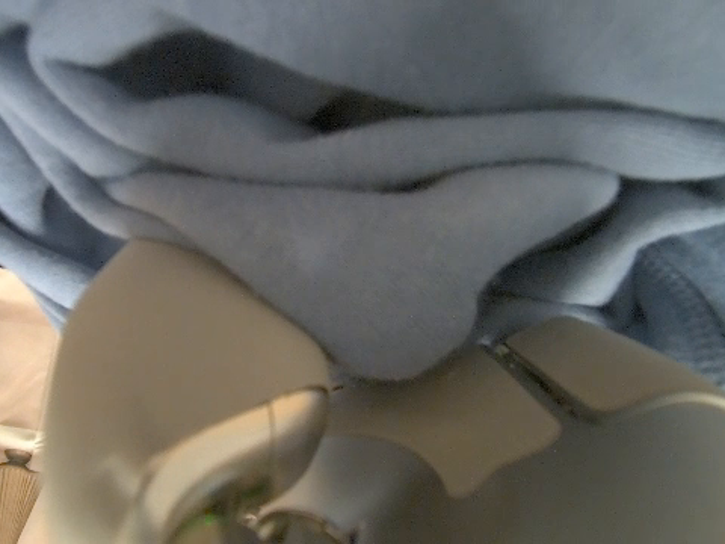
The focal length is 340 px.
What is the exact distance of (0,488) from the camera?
1.142ft

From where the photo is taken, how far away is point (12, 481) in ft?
1.154

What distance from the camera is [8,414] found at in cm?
36.5

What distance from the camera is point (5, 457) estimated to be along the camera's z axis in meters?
0.356

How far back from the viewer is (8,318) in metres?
0.381
